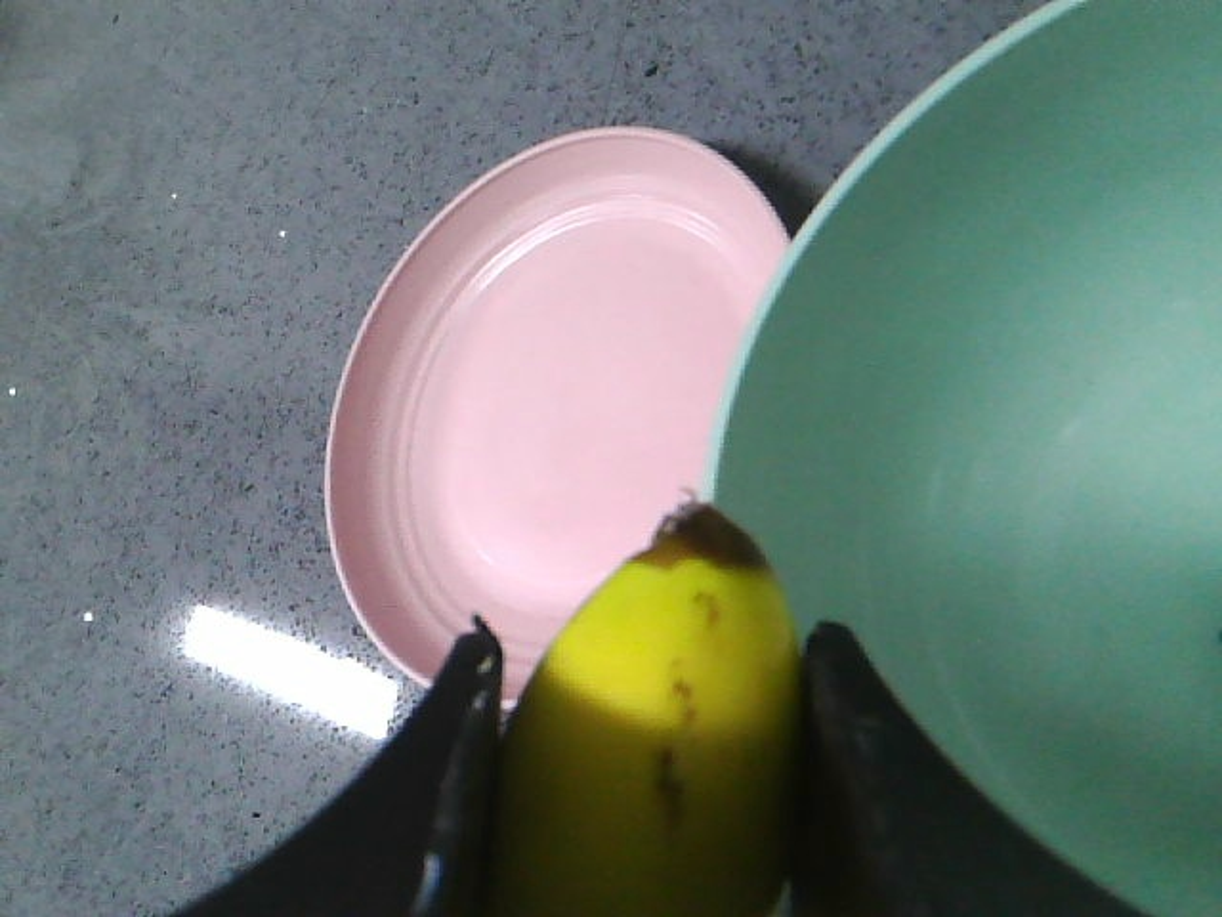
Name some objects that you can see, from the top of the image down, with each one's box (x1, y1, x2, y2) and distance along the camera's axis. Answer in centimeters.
green bowl: [710, 0, 1222, 917]; 22.2 cm
pink plate: [327, 128, 789, 703]; 34.1 cm

